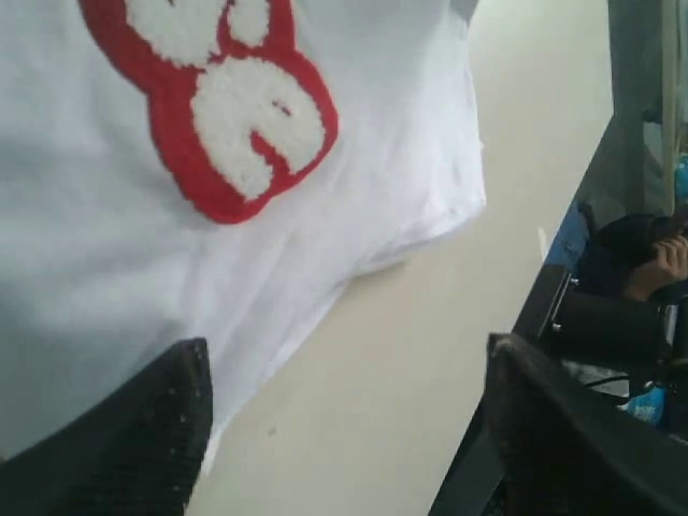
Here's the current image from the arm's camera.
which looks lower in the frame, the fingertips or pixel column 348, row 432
Pixel column 348, row 432 is lower in the frame.
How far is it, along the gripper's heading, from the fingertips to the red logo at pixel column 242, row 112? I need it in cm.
Measured along the approach axis, the fingertips are short of the red logo at pixel column 242, row 112 by 8.9 centimetres.
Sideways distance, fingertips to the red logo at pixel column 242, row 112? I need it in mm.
Compared with the fingertips, the red logo at pixel column 242, row 112 sits off to the side by 37 millimetres left.
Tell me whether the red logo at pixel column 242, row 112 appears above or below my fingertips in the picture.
In the picture, the red logo at pixel column 242, row 112 is above the fingertips.
